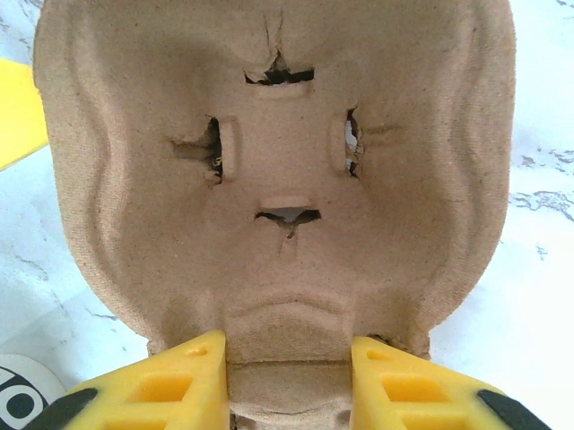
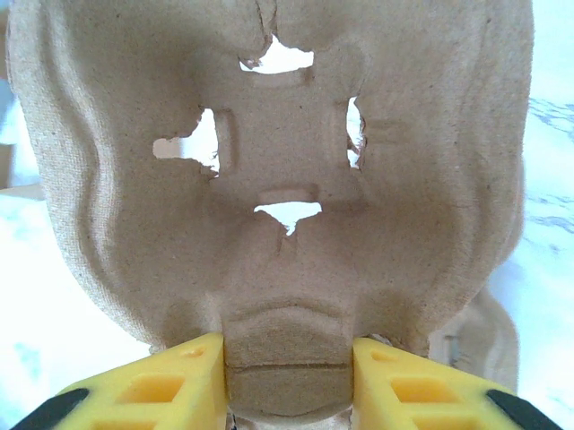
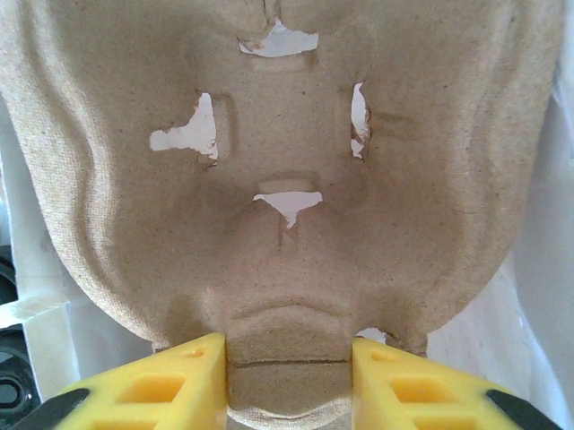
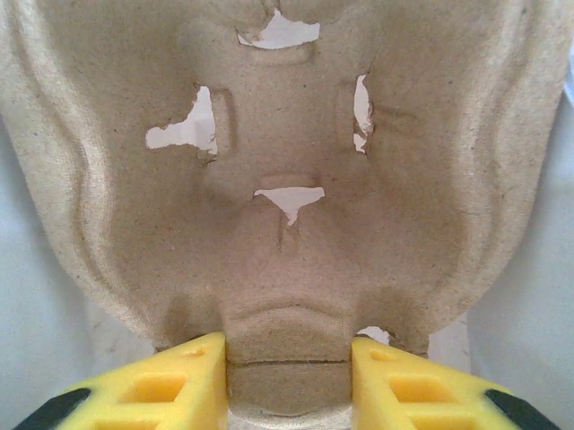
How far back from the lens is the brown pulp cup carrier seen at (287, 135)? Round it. 10 centimetres
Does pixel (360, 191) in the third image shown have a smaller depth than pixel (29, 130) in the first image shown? No
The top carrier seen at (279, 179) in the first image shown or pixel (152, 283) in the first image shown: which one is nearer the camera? Pixel (152, 283) in the first image shown
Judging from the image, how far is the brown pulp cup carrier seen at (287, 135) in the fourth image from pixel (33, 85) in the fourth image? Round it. 6 centimetres
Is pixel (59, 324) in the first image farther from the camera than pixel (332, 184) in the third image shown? Yes
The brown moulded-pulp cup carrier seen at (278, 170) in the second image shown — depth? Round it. 12 centimetres
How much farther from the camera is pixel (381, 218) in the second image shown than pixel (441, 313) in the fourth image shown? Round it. 2 centimetres
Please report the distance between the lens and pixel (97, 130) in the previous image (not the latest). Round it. 7 centimetres
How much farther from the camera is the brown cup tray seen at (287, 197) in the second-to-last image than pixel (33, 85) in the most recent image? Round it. 5 centimetres
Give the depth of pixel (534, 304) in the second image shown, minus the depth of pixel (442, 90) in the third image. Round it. 18 centimetres
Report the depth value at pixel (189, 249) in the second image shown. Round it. 10 centimetres
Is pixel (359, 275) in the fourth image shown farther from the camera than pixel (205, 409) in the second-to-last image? Yes
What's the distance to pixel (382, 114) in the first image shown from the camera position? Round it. 10 centimetres
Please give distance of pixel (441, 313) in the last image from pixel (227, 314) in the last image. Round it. 5 centimetres
